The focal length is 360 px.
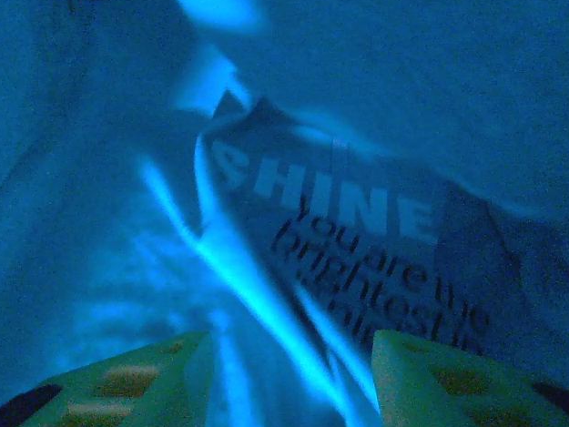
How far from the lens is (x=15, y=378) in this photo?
0.124m

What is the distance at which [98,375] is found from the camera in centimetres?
6.9

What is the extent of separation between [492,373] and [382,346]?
24mm

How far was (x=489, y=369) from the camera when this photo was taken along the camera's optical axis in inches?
2.70

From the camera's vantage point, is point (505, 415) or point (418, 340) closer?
point (505, 415)

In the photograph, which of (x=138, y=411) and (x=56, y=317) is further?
(x=56, y=317)

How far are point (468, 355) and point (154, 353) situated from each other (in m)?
0.067

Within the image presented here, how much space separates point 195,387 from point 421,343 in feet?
0.171

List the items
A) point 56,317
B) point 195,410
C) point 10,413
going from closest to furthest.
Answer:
point 10,413 < point 195,410 < point 56,317

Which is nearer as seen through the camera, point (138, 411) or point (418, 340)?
point (138, 411)

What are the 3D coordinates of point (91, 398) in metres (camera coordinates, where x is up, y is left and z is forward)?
(-0.032, 0.034, 0.061)

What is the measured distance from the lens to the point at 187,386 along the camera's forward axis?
74 mm

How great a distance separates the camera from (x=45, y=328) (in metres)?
0.135

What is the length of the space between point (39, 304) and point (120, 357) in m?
0.089

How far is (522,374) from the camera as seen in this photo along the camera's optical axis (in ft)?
0.216

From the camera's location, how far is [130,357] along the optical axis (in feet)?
0.248

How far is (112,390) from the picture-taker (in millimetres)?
72

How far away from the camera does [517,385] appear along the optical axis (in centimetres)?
6.2

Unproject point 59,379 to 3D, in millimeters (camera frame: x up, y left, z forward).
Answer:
(-32, 43, 68)

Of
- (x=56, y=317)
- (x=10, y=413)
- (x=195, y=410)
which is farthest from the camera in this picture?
(x=56, y=317)

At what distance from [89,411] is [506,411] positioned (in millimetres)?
70

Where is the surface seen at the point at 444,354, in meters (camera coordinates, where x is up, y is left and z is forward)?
(-0.030, -0.034, 0.074)

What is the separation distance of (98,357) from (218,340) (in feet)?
0.147
